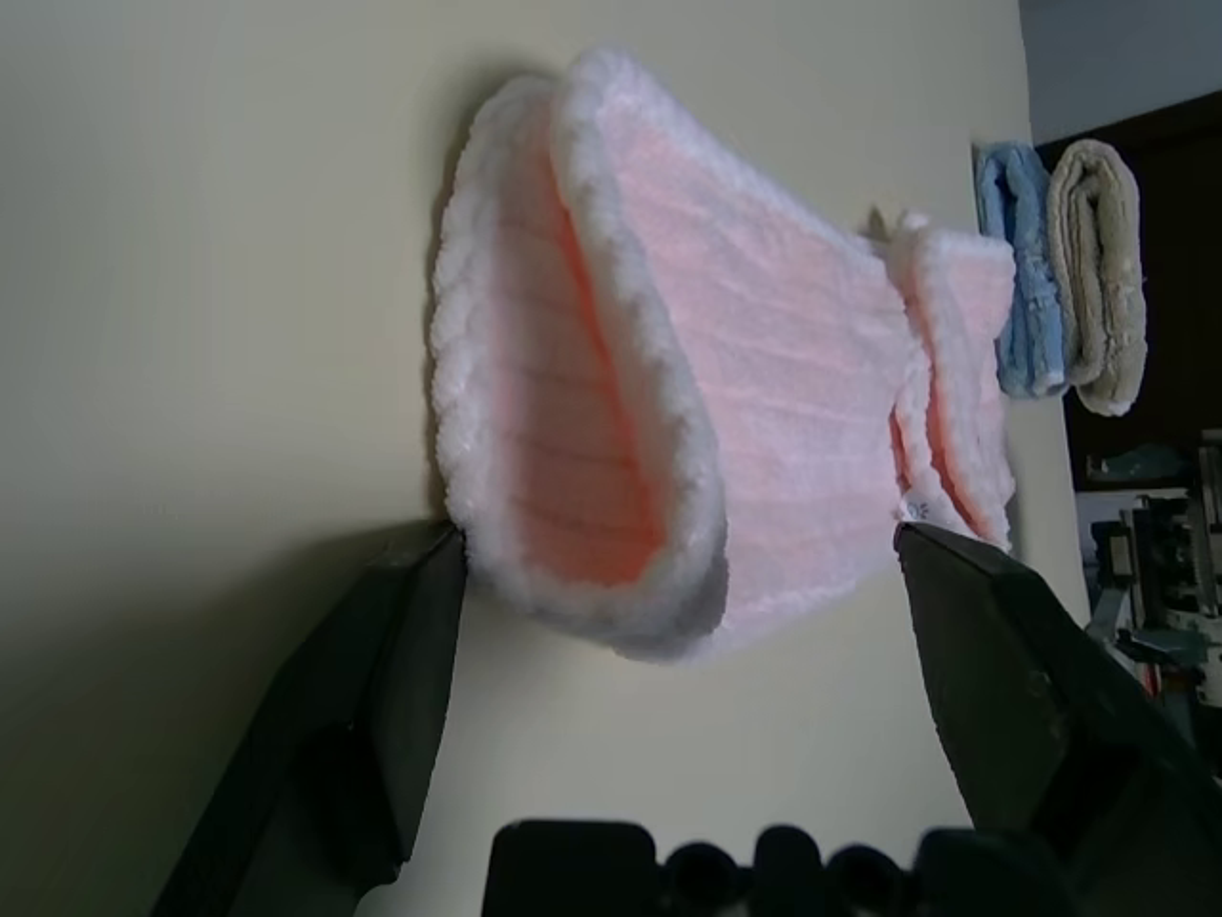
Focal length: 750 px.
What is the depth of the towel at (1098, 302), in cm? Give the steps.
Real size ≈ 17.5 cm
Edge pixels: (1089, 140), (1105, 412)
Size in pixels = √((1105 - 1089)² + (412 - 140)²) = 272 px
Depth = focal length · real size / size in pixels = 750 · 17.5 / 272 = 48.3 cm
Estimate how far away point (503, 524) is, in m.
0.12
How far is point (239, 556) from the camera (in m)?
0.10
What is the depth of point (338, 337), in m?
0.12
